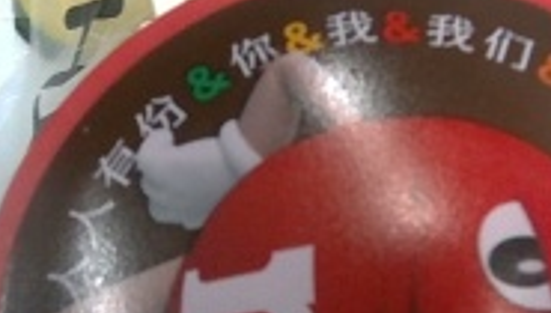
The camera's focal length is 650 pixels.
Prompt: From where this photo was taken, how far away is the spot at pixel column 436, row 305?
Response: 4.2 cm.

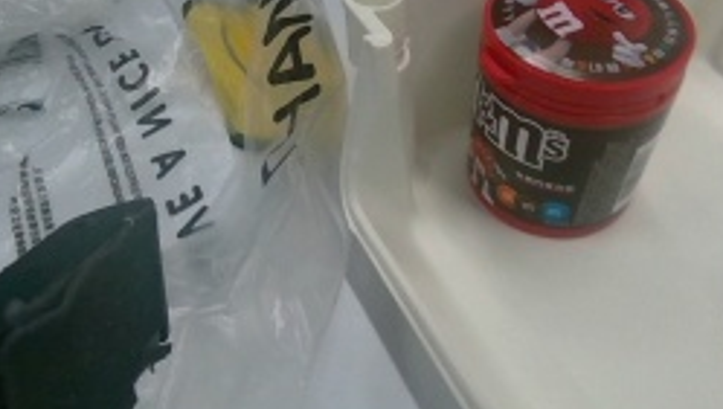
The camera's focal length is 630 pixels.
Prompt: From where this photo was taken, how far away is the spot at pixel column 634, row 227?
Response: 22.7 cm.

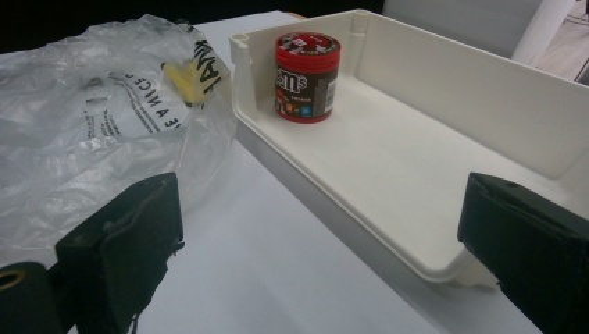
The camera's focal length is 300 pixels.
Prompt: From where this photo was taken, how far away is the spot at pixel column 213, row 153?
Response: 22.3 cm.

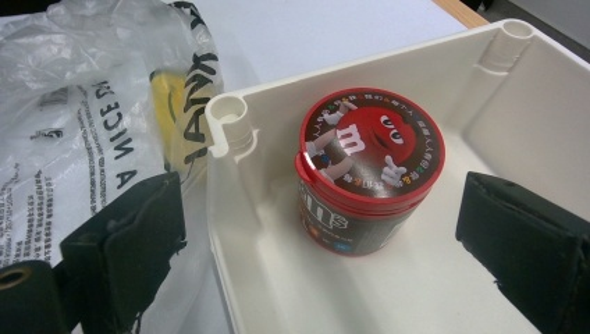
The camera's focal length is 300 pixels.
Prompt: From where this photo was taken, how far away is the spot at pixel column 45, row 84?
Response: 21.6 cm.

